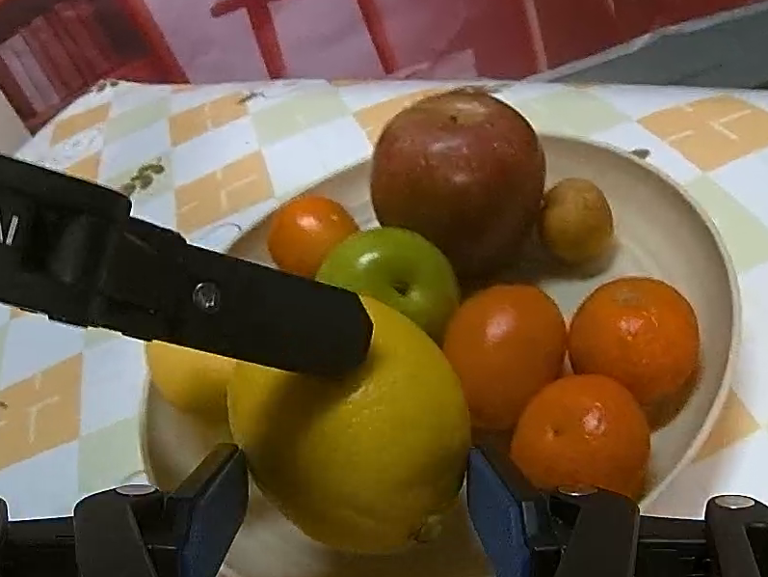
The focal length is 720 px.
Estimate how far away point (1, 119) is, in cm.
109.5
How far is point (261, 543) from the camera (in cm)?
20.1
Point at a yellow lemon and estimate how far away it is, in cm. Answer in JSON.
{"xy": [360, 455], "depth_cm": 12.7}
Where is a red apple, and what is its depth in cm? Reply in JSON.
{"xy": [457, 173], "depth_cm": 22.2}
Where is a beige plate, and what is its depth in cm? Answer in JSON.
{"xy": [666, 237], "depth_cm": 22.2}
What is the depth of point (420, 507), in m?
0.133
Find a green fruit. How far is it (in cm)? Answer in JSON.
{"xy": [398, 268], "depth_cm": 21.1}
